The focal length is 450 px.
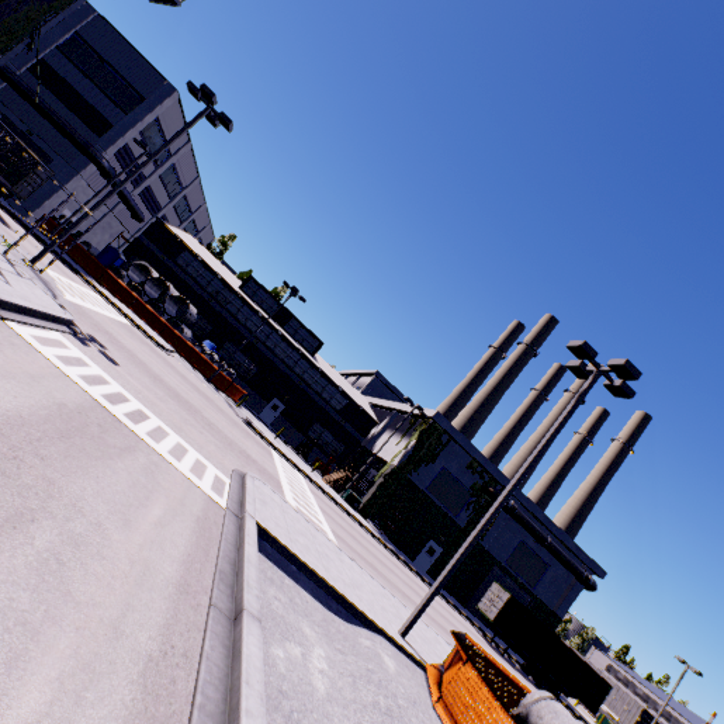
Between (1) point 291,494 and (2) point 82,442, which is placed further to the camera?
(1) point 291,494

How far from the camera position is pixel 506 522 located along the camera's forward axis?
4092 cm

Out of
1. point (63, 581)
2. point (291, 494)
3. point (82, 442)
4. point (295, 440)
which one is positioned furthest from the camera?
point (295, 440)

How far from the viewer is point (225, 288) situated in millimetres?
44164

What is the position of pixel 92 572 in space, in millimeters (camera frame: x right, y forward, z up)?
(-2980, 4935, -2308)

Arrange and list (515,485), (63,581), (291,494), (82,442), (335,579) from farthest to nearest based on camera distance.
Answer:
(291,494) → (515,485) → (335,579) → (82,442) → (63,581)

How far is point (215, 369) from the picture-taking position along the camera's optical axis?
35337 mm

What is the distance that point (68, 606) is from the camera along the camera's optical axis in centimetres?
425

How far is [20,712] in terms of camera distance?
311 cm

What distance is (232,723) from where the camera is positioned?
4461mm

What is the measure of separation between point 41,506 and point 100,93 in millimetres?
39071

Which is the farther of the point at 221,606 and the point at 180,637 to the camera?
the point at 221,606

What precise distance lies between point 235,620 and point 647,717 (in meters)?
58.3

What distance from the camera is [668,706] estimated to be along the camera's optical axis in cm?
7308

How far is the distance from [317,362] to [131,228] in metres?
24.2

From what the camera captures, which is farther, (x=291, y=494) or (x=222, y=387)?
(x=222, y=387)

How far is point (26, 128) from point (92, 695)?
41.1 metres

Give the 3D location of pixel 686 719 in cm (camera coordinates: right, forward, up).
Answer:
(4796, 7022, -5278)

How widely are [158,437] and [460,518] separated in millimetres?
33562

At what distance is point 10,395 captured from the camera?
6.93 m

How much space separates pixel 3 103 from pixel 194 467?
36100 millimetres

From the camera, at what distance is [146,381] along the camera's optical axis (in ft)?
54.2

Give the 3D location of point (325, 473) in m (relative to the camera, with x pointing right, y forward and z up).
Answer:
(-3.71, 44.59, -10.83)
